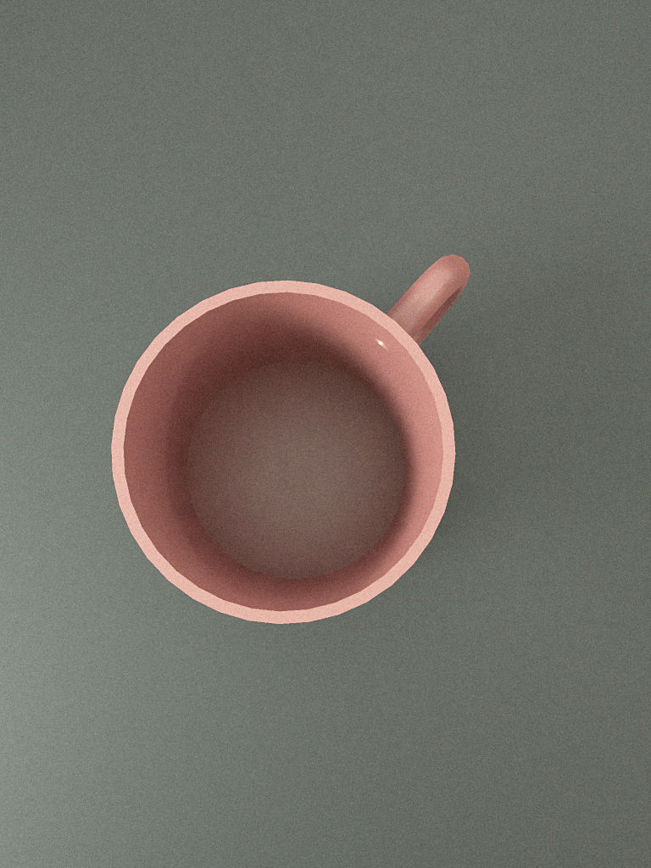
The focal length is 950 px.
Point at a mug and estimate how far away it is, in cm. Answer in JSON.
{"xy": [289, 446], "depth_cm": 34.6}
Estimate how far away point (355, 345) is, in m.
0.286
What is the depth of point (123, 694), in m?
0.343
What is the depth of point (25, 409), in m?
0.351
